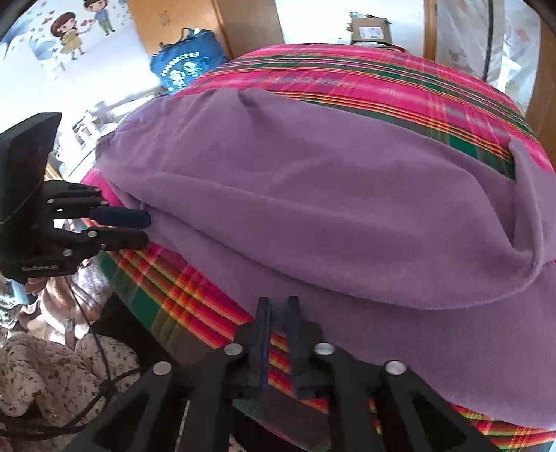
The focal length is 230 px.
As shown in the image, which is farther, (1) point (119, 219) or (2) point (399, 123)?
(2) point (399, 123)

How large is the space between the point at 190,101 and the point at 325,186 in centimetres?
27.4

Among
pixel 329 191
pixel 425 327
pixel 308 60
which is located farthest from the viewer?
pixel 308 60

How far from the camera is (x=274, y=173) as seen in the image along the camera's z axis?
18.0 centimetres

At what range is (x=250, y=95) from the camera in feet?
0.744

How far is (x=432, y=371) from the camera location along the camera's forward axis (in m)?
0.083

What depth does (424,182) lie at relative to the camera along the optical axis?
14.4 cm

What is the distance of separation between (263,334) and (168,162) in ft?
0.692

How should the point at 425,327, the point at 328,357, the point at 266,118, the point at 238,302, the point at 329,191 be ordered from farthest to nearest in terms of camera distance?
1. the point at 266,118
2. the point at 329,191
3. the point at 238,302
4. the point at 425,327
5. the point at 328,357

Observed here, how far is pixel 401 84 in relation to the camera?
281mm

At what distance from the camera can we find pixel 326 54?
16.71 inches

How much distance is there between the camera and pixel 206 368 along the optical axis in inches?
2.51

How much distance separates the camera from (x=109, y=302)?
0.786 feet

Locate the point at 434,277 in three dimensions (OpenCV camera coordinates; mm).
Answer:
(91, 28, 108)

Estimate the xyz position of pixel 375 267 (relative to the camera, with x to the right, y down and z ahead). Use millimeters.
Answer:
(55, 23, 121)

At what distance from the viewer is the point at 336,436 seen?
1.61 inches

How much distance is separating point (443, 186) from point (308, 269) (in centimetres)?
12.0

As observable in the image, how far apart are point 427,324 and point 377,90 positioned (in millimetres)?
310

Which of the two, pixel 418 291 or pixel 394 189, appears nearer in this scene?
pixel 418 291

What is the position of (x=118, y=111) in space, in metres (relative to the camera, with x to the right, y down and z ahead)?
(-1.065, -0.794, 1.128)

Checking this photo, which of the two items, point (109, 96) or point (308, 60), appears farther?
point (109, 96)

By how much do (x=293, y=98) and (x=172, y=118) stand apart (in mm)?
179
